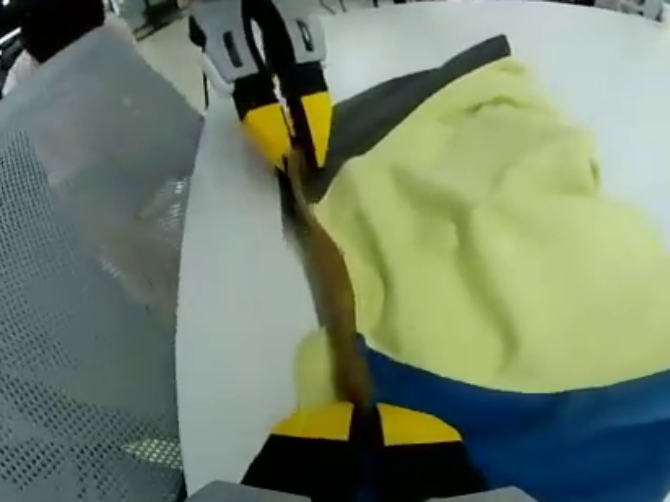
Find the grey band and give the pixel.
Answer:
(420,83)

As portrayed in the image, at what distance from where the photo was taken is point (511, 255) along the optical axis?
0.475 feet

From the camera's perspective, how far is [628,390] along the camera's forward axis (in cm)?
9.6

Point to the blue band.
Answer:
(586, 424)

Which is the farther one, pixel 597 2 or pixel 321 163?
pixel 597 2

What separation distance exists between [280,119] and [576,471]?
23.4 centimetres

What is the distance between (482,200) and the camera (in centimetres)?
16.3

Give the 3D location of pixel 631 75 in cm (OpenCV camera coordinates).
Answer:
(37.0, -22.3, 26.8)

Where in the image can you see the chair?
[15,376]

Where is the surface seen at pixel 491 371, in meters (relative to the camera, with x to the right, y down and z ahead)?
(0.065, 0.051, 0.127)

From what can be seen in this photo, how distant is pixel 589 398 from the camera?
0.333 feet

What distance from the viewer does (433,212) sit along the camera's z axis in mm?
172

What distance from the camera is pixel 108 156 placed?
0.231m

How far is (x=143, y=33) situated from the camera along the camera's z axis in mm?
4681

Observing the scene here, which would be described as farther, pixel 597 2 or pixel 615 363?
pixel 597 2

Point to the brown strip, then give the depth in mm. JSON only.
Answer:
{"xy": [332, 286], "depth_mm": 160}

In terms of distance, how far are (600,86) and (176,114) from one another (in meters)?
0.448

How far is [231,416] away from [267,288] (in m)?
0.071

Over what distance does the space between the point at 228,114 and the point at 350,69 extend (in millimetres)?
138

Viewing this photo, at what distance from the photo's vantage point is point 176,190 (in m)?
0.274

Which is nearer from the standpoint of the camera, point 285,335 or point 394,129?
point 285,335
